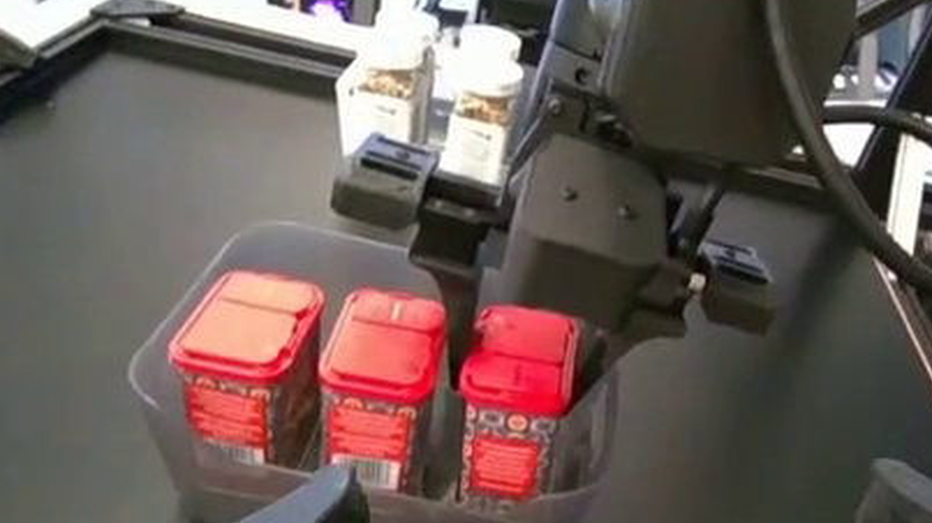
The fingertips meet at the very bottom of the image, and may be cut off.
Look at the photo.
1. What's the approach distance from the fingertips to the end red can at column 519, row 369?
Around 21.6 centimetres
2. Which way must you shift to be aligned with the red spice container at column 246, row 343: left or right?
Left
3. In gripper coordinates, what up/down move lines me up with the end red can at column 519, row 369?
5.6 centimetres down
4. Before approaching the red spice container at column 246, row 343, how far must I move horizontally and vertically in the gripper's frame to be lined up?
13.3 centimetres left and 3.8 centimetres down
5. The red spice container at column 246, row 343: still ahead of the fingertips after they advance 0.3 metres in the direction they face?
No
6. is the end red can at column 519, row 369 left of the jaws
Yes
